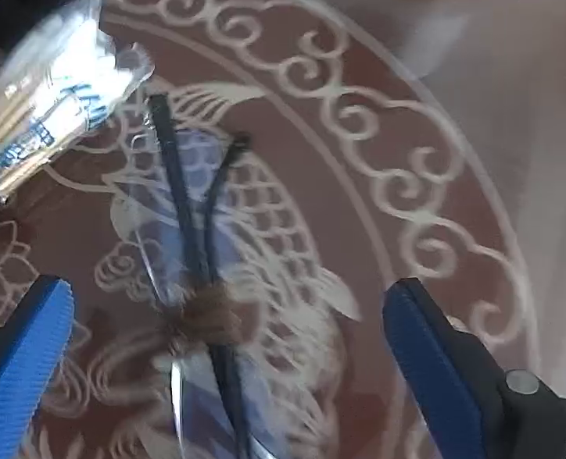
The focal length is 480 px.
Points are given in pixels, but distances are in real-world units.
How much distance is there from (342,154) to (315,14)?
0.07m

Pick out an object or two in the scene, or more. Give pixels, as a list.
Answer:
- bagged glasses (209, 306)

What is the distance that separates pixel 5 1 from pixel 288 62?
0.360ft

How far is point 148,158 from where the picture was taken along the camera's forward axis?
0.16 meters

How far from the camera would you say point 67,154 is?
154mm

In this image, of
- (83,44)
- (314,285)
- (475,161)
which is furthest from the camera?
(475,161)

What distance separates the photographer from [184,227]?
15.4cm

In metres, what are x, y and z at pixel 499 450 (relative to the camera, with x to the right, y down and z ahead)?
(0.036, 0.037, 0.067)

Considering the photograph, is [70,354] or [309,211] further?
[309,211]

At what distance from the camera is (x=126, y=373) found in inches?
5.42

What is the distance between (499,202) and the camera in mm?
176

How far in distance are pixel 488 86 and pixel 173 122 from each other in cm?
13.6

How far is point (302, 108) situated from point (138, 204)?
0.07 meters

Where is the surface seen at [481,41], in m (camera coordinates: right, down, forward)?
(0.096, -0.084, 0.201)

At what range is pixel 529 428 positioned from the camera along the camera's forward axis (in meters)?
0.07

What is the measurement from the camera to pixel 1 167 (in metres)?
0.12

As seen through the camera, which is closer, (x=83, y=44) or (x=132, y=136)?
(x=83, y=44)

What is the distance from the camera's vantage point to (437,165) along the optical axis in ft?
0.58
